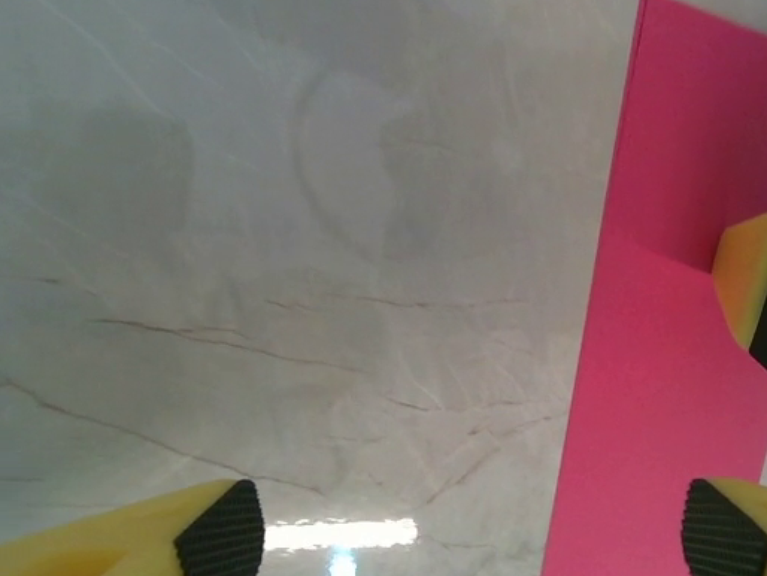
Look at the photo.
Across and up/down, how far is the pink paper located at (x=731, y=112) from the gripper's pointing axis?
7.9 cm right; 4.3 cm up
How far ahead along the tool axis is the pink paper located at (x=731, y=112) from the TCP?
11.1 cm
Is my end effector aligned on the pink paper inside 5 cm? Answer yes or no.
No
